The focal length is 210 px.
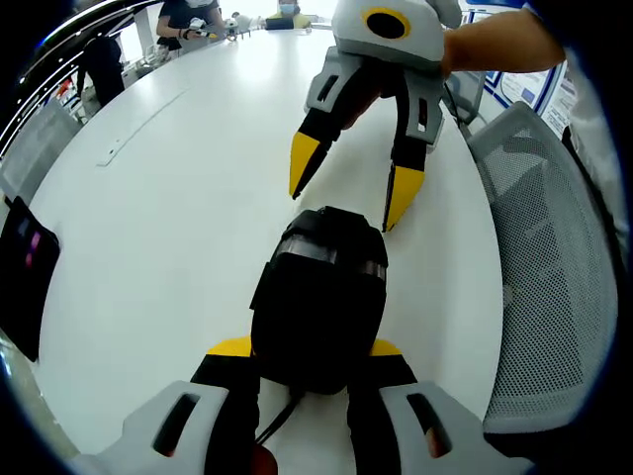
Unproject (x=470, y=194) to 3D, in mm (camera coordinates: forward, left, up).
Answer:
(208, -206, 60)

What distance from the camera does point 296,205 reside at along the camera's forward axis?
0.600ft

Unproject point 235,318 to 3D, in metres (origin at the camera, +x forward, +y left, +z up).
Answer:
(0.138, 0.054, -0.056)

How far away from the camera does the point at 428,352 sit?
0.131m

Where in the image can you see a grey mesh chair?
[545,267]

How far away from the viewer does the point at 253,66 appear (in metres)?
0.384

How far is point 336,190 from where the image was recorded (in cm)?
19.3

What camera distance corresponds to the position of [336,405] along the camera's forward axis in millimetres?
109

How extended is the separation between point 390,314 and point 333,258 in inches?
4.22

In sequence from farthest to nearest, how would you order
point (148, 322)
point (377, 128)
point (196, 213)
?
point (377, 128) > point (196, 213) > point (148, 322)

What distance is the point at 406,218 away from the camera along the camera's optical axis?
0.602 feet

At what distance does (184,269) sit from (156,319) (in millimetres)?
51

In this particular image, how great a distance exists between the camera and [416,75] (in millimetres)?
102

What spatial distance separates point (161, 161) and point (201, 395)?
27.2 cm

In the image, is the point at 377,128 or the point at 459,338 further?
the point at 377,128

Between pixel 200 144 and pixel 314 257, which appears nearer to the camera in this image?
pixel 314 257

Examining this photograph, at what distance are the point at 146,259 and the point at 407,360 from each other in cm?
23.9

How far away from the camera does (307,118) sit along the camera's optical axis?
0.144 metres
